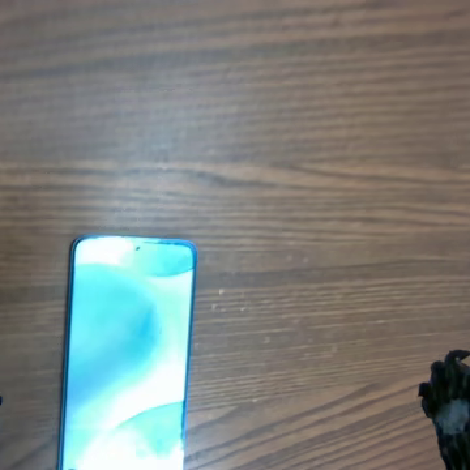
Q: Are you pointing at the phone seen at <133, 272> closely enough that the miss is under 4.3cm? Write 1 for yes and 0 for no.
A: 0
Q: How far is the phone seen at <133, 272> beyond where the jaws currently end, along the gripper axis?
A: 15.0cm
